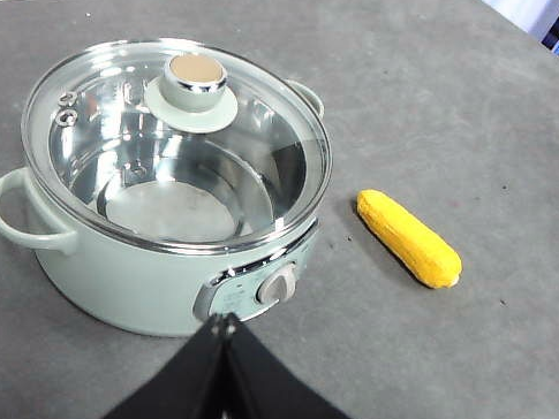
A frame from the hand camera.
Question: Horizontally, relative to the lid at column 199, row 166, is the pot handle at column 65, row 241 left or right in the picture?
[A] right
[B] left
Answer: B

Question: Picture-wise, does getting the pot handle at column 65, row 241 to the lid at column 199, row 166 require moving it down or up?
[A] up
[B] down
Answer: A

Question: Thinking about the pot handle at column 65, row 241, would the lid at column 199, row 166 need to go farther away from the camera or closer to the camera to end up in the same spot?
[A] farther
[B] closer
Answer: B

